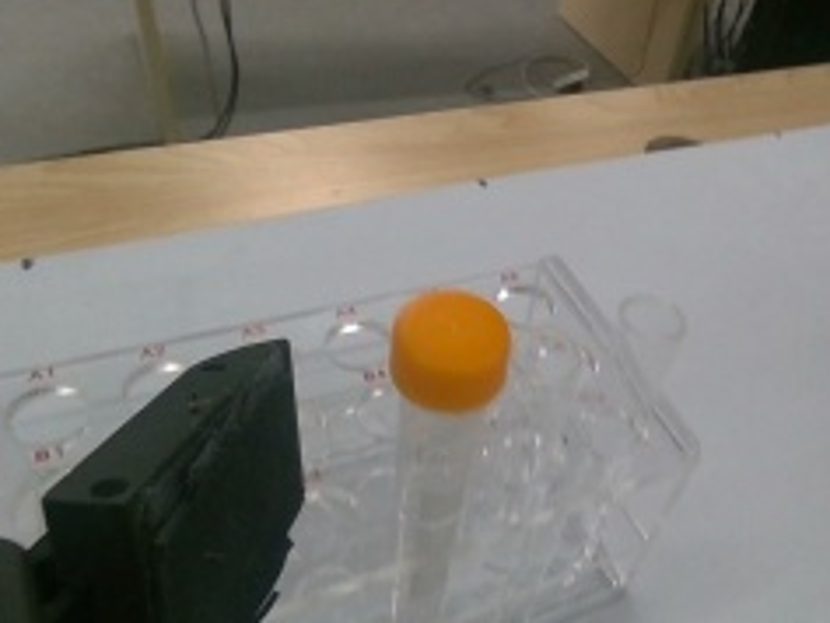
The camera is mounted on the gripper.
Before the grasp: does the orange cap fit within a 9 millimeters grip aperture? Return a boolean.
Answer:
false
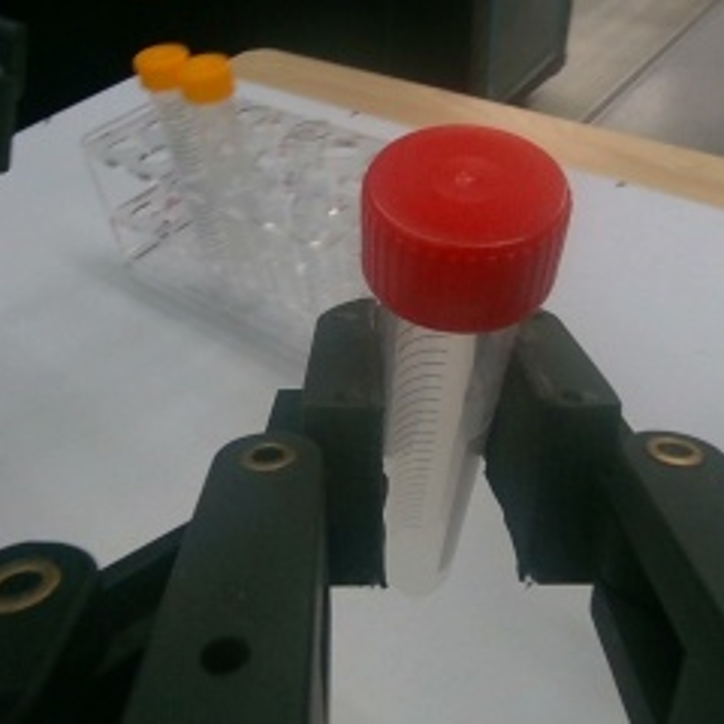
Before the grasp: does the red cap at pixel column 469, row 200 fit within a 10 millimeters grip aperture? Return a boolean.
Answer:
false
